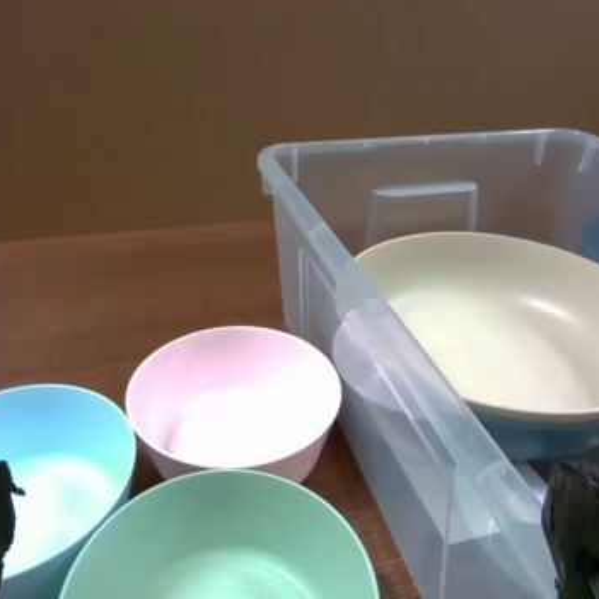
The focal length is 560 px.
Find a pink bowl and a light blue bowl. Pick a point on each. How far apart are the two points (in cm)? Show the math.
Pink bowl: at (234, 393), depth ≈ 35.9 cm
Light blue bowl: at (52, 429), depth ≈ 31.4 cm
Difference in the image plane ≈ 10.1 cm
Depth difference = 35.9 - 31.4 = 4.5 cm
Distance = √(difference in the image plane² + depth difference²) = √(10.1² + 4.5²) = 11.1 cm
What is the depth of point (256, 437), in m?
0.335
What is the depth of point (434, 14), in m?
0.553
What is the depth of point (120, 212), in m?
0.588
